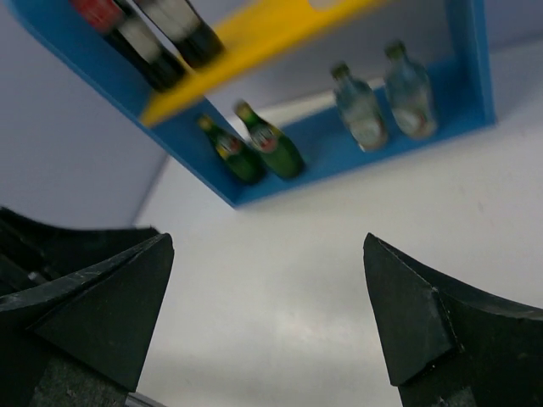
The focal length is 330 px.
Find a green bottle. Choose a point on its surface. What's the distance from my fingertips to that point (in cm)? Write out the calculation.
Where the fingertips would meet: at (266, 243), depth ≈ 14.9 cm
Green bottle: at (280, 154), depth ≈ 61.3 cm
Forward = object depth - fingertip depth = 61.3 - 14.9 = 46.4 cm
Right of the fingertips ≈ 0.9 cm
Down from the fingertips ≈ -10.5 cm
Total distance = sqrt(forward^2 + right^2 + down^2) = sqrt(46.4^2 + 0.9^2 + (-10.5)^2) = 47.6 cm
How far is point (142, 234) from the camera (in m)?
0.293
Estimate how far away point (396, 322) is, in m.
0.105
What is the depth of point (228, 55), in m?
0.497
